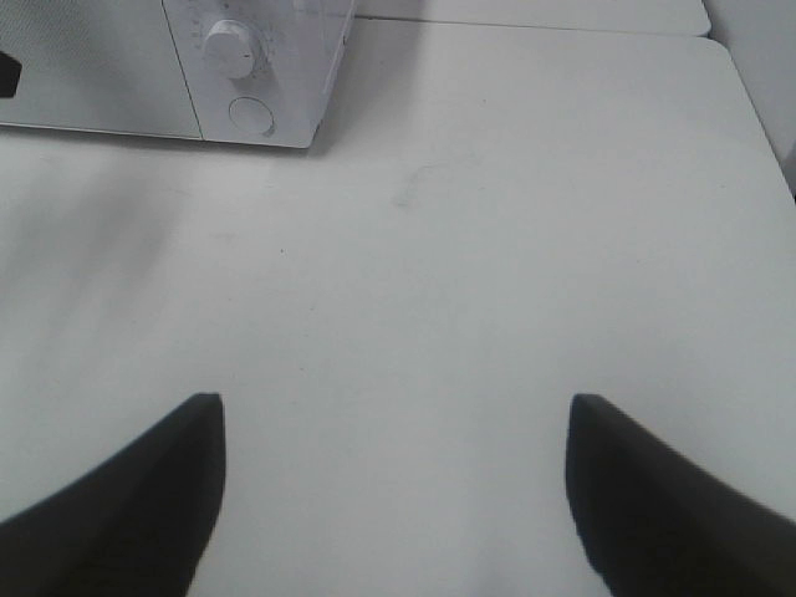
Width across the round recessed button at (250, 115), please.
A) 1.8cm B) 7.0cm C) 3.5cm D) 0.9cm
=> C
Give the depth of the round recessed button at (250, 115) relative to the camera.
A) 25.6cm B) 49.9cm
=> B
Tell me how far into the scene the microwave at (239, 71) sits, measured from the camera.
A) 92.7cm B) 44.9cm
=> B
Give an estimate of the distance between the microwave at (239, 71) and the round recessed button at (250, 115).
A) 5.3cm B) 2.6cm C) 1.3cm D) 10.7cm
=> A
